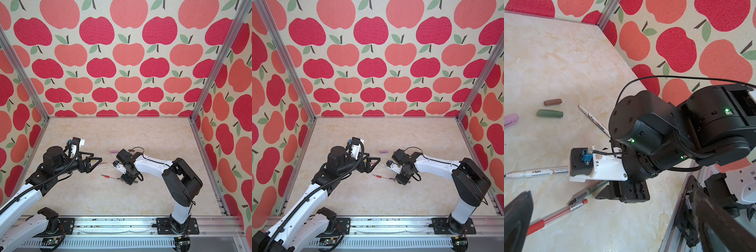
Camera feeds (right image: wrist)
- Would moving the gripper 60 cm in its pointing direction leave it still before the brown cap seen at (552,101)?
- No
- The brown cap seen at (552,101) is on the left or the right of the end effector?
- Left
